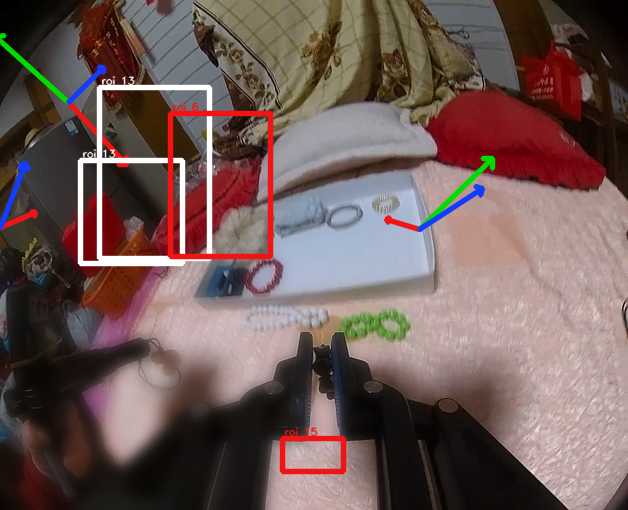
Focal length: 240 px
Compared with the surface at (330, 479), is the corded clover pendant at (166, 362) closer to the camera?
No

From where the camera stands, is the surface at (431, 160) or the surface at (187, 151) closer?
The surface at (431, 160)

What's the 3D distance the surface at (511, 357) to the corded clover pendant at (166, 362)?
33.9cm

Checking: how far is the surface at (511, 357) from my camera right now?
15.0cm

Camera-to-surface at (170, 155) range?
119.9cm

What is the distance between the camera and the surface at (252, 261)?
38.2cm

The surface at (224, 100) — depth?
93.6cm

